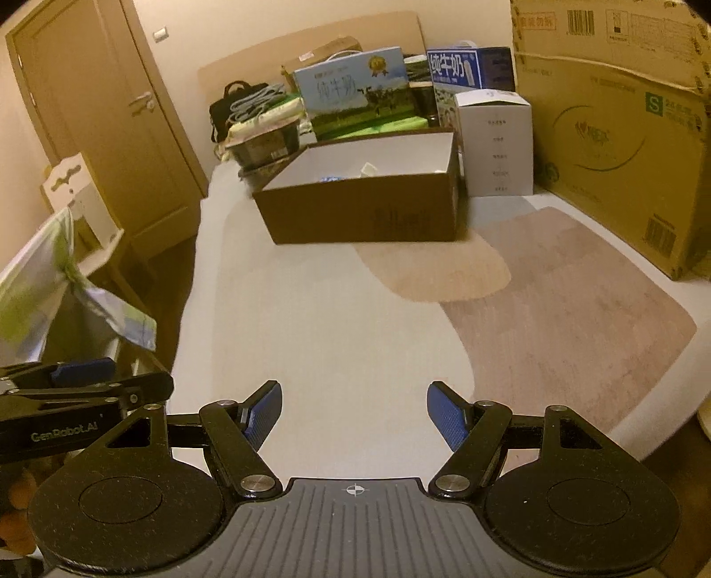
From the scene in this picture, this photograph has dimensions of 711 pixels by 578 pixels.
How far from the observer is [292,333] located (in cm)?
44.5

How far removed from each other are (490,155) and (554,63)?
22.0cm

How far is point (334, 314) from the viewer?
1.476 feet

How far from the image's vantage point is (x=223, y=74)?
1387mm

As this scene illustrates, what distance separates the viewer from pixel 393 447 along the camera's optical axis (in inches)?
11.74

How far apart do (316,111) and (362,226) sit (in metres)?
0.406

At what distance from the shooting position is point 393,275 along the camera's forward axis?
0.478 metres

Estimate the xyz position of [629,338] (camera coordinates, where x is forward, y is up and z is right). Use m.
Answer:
(0.293, -0.036, 0.323)

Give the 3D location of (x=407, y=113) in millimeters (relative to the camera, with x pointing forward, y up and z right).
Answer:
(758, 507, 135)

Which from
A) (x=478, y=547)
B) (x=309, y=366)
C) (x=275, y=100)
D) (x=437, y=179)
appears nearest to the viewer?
(x=478, y=547)

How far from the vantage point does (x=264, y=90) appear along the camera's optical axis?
116.0 cm

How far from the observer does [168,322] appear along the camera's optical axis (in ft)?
4.473

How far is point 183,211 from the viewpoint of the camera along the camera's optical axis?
6.125 ft

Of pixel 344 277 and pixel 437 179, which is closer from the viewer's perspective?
pixel 437 179

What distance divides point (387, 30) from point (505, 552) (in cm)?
219.0

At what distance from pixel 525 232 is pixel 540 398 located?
0.298 meters

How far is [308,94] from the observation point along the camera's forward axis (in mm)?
678

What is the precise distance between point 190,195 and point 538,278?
2.034 metres

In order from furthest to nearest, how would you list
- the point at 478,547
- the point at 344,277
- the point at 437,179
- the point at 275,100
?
1. the point at 275,100
2. the point at 344,277
3. the point at 437,179
4. the point at 478,547

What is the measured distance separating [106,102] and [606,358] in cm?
232.6

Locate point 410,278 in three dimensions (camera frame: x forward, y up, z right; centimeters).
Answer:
(46.5, 4.1, 7.7)

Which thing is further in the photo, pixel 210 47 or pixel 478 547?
pixel 210 47

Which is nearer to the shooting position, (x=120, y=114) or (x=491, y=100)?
(x=491, y=100)
